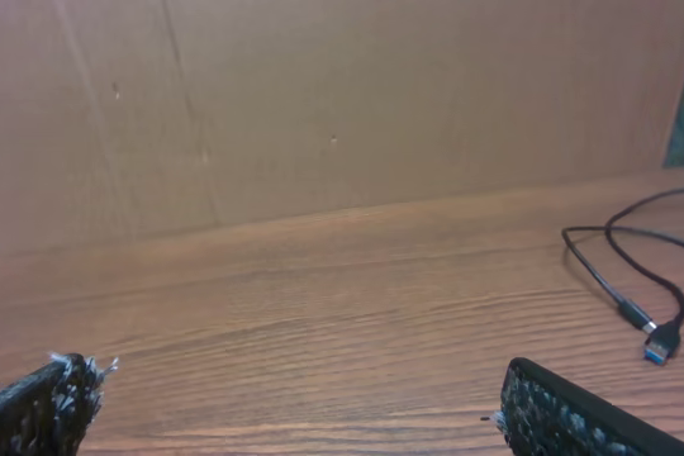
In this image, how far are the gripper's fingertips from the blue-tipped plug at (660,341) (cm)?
34.0
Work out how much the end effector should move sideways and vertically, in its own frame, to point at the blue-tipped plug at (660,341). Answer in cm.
right: 26.4, down: 13.2
